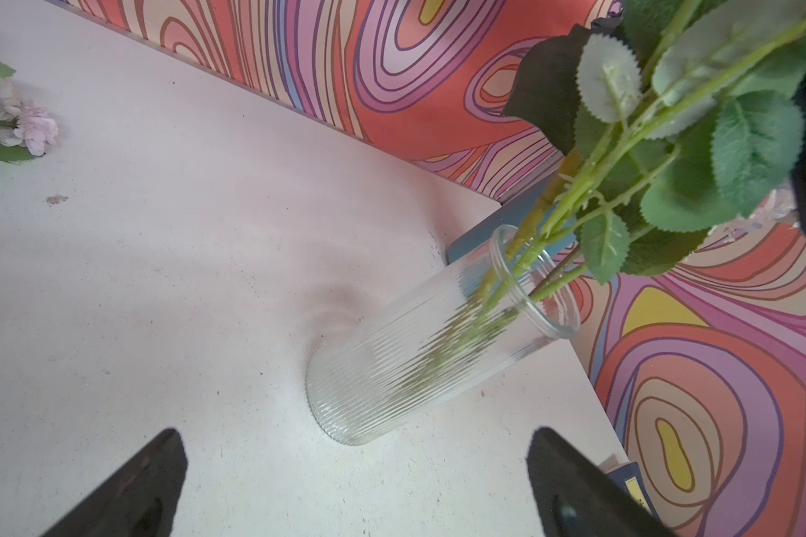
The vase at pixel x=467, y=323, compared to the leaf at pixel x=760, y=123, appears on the left side in the image.
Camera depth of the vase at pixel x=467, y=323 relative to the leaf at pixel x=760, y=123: farther.
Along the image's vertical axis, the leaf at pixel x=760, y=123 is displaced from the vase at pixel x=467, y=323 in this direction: up.
